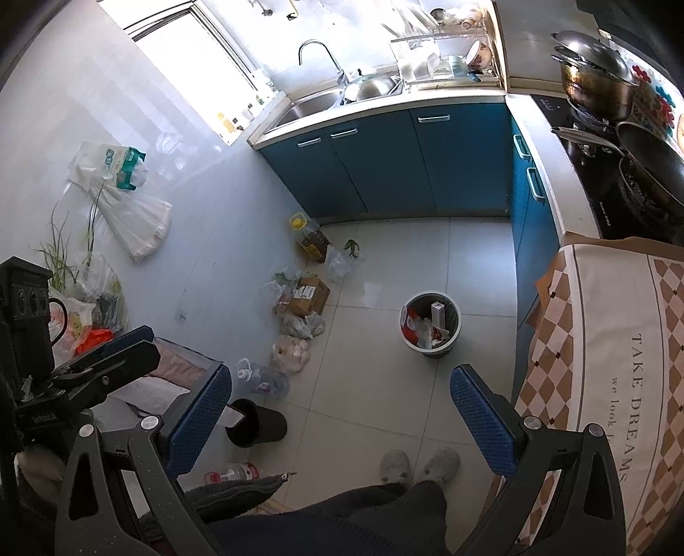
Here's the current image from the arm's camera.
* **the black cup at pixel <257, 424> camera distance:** 112.9 cm
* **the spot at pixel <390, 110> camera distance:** 86.7 cm
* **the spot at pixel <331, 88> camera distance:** 122.9 cm
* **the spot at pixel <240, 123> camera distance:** 112.0 cm
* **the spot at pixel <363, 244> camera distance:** 157.0 cm
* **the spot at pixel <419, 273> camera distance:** 132.9 cm
